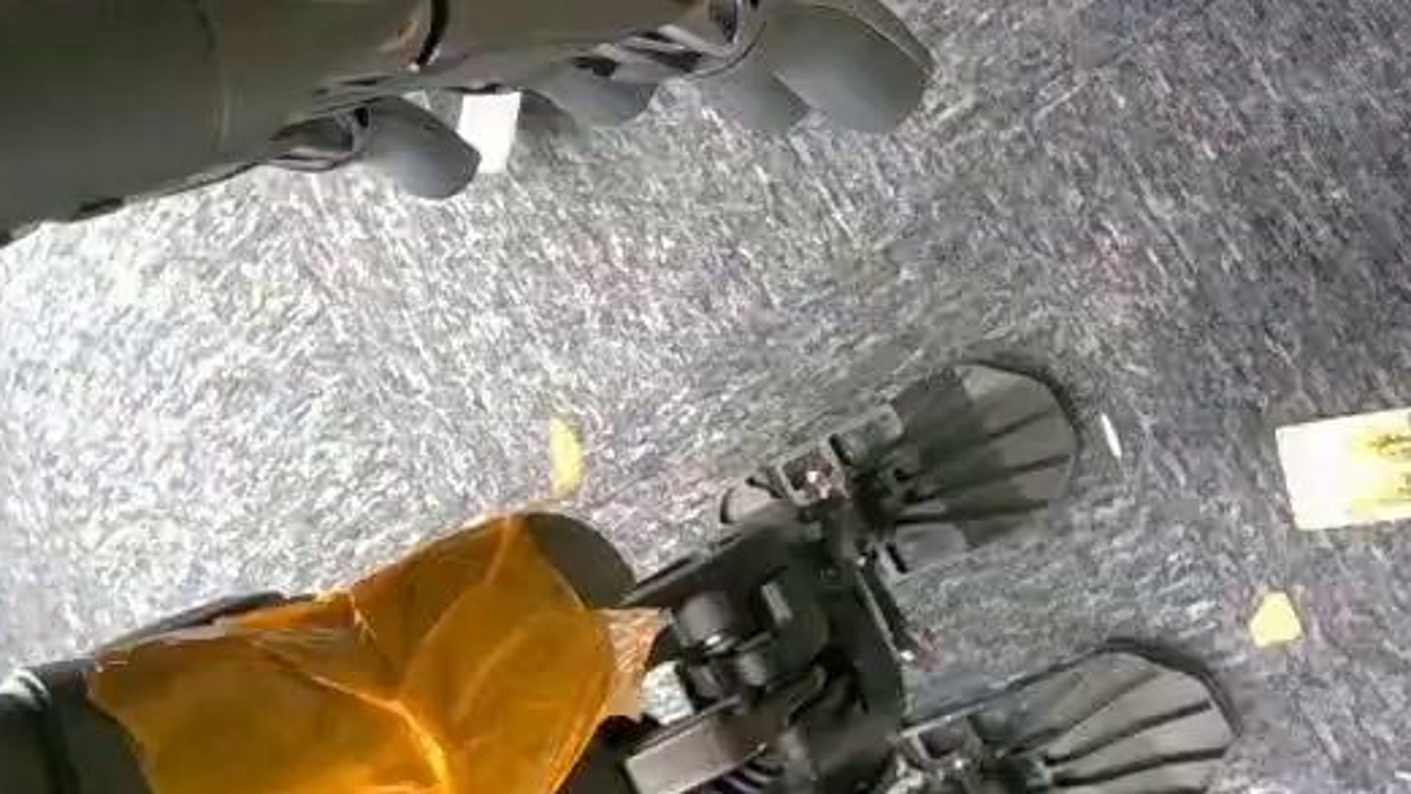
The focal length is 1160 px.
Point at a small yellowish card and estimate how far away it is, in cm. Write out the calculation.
Location: (1387, 462)
Endpoints: (1378, 410), (1393, 520)
Apparent size = √((1393 − 1378)² + (520 − 410)²) = 111 px
Real size ≈ 6.1 cm
Depth = focal length × real size ÷ apparent size = 1160 × 6.1 ÷ 111 = 63.7 cm
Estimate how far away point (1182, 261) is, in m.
0.652
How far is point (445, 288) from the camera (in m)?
0.955
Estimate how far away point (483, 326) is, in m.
0.942
